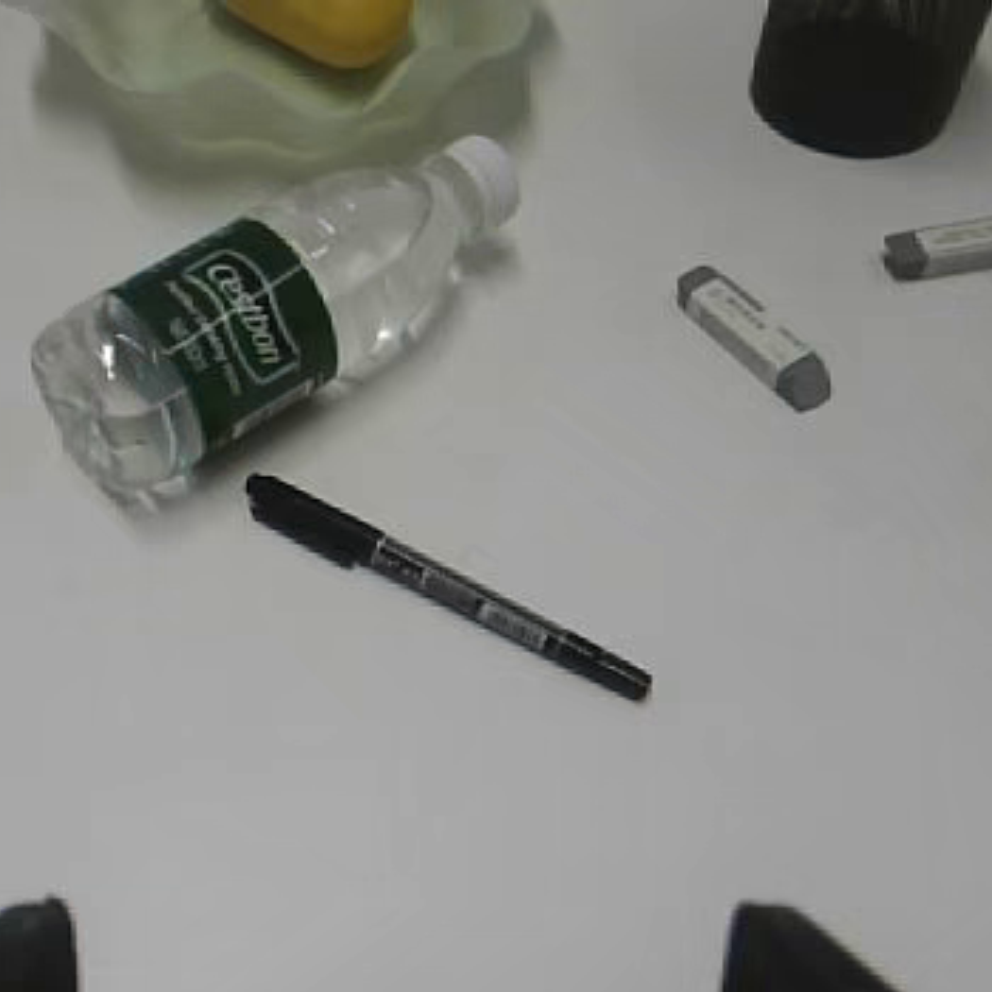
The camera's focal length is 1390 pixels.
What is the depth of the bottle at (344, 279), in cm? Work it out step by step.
Physical size ≈ 17.7 cm
Edge pixels: (61, 435), (518, 185)
Size in pixels = √((518 − 61)² + (435 − 185)²) = 521 px
Distance from the camera = focal length × physical size ÷ size in pixels = 1390 × 17.7 ÷ 521 = 47.2 cm
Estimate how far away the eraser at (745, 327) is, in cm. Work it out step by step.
Physical size ≈ 6.5 cm
Edge pixels: (687, 276), (827, 401)
Size in pixels = √((827 − 687)² + (401 − 276)²) = 188 px
Distance from the camera = focal length × physical size ÷ size in pixels = 1390 × 6.5 ÷ 188 = 48.1 cm
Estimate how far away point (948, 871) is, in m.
0.373
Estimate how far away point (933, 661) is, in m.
0.409
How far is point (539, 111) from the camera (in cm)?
55.1
